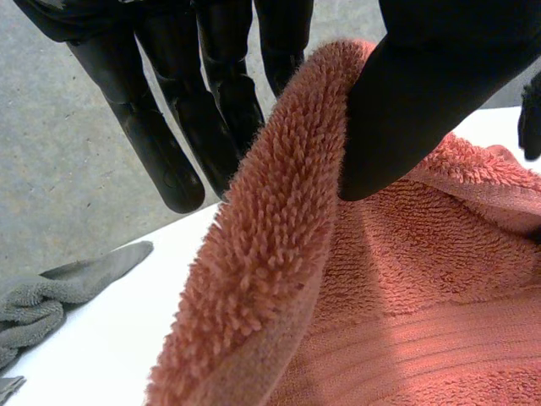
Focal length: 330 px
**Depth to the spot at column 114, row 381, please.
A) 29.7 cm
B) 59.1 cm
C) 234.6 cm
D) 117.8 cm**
A)

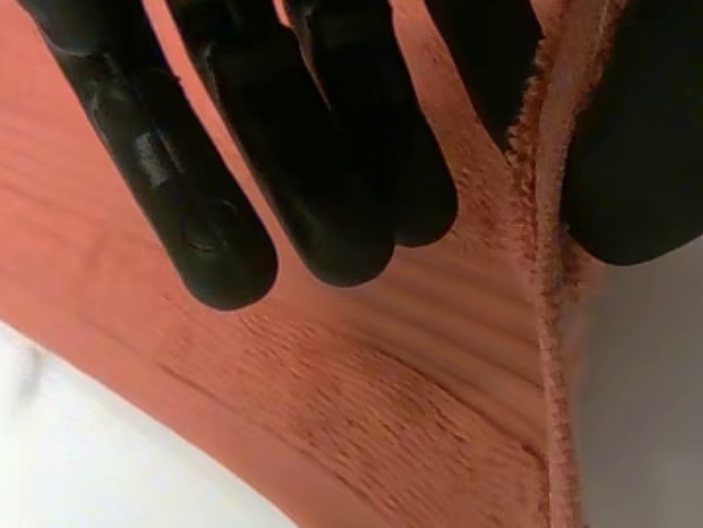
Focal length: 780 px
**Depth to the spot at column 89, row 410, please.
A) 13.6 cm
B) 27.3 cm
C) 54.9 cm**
B)

